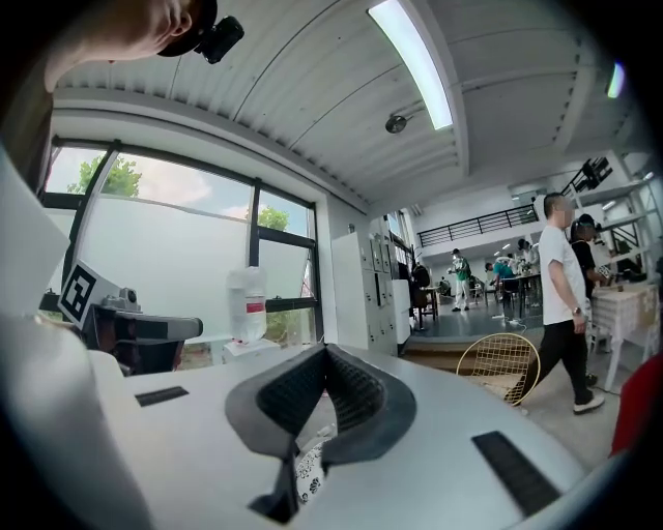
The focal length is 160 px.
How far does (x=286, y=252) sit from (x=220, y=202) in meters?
0.94

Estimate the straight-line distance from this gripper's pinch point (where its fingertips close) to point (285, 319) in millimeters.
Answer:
1869

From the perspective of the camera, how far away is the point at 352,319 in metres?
1.70

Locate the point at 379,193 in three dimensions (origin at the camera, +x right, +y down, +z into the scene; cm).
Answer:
(91.7, -134.0, 259.9)

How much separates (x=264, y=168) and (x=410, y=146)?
1805 millimetres

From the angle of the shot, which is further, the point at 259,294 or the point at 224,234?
the point at 224,234

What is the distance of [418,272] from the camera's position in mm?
2760

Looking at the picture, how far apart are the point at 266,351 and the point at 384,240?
2172mm

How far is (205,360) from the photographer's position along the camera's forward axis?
110.3cm

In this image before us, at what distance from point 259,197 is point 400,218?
566.9cm

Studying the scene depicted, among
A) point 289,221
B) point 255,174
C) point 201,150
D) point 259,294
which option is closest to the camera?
point 259,294

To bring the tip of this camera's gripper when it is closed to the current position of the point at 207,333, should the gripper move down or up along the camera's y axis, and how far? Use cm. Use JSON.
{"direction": "down", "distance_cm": 55.4}

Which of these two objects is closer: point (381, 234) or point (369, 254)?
point (369, 254)

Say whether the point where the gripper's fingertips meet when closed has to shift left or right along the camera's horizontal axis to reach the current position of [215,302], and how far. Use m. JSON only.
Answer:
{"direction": "left", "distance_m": 1.042}

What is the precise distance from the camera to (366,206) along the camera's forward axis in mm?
2902

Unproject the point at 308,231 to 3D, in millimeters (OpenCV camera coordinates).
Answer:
(-300, -528, 2254)

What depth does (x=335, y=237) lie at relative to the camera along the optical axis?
6.960ft

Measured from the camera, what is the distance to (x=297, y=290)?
1.98m

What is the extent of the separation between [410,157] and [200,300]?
2972 millimetres

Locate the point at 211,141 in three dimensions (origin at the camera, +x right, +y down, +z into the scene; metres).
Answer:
(-1.103, -1.193, 1.034)

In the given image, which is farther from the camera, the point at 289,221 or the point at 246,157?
the point at 289,221

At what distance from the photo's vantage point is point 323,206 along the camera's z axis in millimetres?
2163

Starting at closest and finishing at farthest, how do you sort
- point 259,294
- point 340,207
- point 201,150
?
1. point 259,294
2. point 201,150
3. point 340,207

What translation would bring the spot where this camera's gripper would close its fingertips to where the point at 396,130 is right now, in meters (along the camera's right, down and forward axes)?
(0.596, -1.246, 0.946)

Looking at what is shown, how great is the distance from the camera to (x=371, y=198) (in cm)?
277.1

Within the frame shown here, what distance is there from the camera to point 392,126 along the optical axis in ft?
3.33

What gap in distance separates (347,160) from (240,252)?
1.75 metres
